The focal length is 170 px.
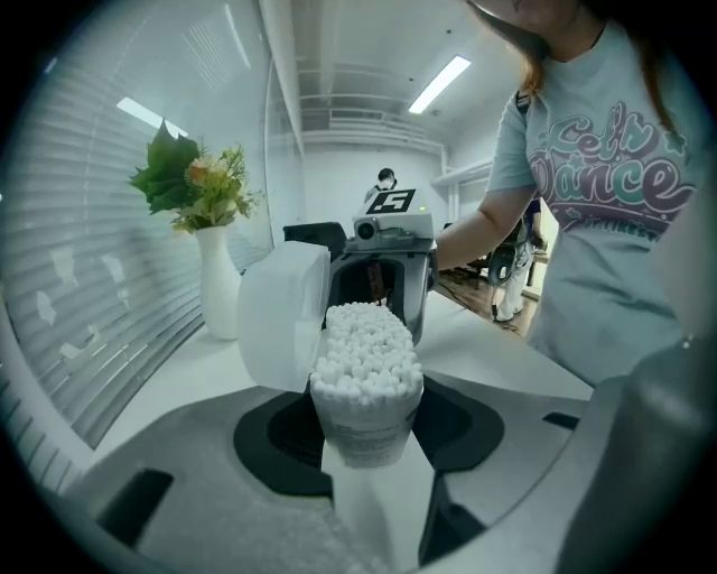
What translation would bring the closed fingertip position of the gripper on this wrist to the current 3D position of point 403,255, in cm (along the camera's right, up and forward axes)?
(3.1, 8.7, 5.3)

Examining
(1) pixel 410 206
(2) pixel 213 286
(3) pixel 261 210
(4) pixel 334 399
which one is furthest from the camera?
(3) pixel 261 210

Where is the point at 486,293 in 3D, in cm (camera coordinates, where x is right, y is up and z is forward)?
(197.8, -6.6, 238.7)

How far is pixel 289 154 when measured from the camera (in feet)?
4.729

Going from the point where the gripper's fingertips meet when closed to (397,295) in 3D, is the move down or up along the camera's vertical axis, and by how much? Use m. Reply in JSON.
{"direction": "up", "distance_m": 0.049}

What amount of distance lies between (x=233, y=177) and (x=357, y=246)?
228 mm

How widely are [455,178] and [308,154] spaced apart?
9.372 ft

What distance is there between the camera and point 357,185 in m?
2.906

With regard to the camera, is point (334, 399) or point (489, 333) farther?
point (489, 333)

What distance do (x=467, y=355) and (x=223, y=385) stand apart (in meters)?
0.331

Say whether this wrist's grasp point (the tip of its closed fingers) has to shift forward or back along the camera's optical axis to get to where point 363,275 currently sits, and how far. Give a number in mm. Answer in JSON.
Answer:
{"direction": "forward", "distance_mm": 71}

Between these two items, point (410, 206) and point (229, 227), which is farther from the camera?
point (229, 227)

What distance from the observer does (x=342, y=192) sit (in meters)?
2.871

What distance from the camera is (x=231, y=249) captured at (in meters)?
0.493

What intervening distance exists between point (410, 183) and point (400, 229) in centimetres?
377.6

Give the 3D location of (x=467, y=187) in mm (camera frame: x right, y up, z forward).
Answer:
(2162, 2119, 2903)

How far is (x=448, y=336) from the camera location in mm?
253

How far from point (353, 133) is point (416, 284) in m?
3.456

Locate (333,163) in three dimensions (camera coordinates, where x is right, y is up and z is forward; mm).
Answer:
(-568, 2329, 2679)

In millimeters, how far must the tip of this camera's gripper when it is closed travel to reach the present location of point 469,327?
244

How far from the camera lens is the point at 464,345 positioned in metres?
0.228

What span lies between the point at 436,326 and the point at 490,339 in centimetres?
9.4

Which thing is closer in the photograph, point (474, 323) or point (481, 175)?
point (474, 323)

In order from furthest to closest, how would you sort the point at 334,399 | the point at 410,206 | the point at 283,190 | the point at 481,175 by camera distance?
the point at 481,175 → the point at 283,190 → the point at 410,206 → the point at 334,399

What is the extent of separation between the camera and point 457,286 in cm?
273.6

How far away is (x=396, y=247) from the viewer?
0.175 m

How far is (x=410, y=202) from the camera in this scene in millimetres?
176
